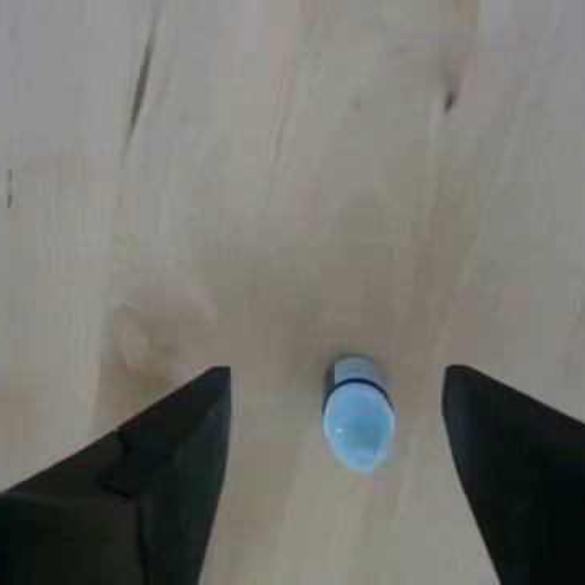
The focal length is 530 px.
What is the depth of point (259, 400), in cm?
16.6
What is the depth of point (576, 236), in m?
0.151
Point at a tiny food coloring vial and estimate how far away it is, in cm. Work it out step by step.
Location: (356, 413)
Opposite edges: (324, 415), (394, 410)
Apparent size = √((394 − 324)² + (415 − 410)²) = 70 px
True size ≈ 1.7 cm
Distance = focal length × true size ÷ apparent size = 530 × 1.7 ÷ 70 = 12.9 cm
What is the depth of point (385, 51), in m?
0.146
